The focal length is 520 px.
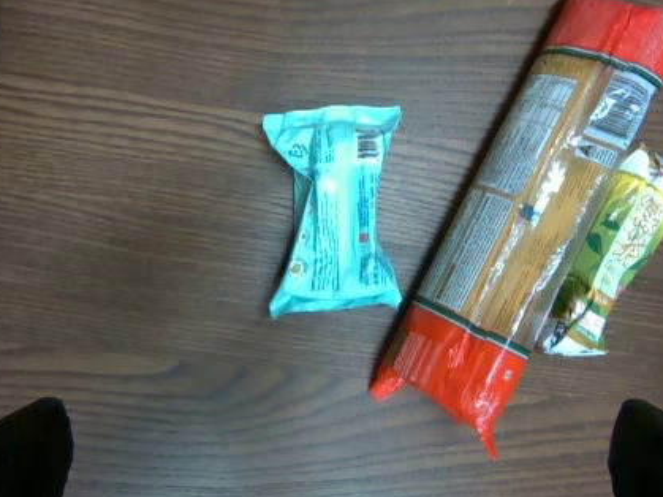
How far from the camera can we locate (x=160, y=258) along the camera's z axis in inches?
12.74

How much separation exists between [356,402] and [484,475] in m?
0.105

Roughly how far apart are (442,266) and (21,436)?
0.264 meters

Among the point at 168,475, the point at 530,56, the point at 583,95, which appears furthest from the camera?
the point at 530,56

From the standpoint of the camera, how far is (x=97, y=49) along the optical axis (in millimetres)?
317

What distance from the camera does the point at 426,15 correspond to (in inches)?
13.43

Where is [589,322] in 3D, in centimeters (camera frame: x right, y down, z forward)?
(15.7, 4.5, 31.1)

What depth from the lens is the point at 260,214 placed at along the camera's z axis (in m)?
0.330

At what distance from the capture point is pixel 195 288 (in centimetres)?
32.6

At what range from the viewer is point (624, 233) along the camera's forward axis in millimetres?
309

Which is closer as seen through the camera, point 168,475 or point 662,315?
point 168,475

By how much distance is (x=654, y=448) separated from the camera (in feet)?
0.261

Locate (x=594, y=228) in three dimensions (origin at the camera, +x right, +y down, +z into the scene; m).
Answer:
(0.160, -0.012, 0.311)

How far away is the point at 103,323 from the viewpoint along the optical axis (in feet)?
1.051

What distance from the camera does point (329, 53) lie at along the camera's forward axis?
1.095 ft

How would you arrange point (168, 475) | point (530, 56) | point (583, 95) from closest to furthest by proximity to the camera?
point (583, 95) < point (168, 475) < point (530, 56)

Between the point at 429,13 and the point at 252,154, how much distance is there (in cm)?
15.2

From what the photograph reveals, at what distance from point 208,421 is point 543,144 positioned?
0.886 feet

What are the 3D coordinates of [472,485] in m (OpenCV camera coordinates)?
(0.096, 0.162, 0.351)

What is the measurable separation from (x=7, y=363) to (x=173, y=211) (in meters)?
0.138

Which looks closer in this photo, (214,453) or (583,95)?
(583,95)

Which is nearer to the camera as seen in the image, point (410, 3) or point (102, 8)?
point (102, 8)

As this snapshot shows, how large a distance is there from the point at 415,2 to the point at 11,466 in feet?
1.129
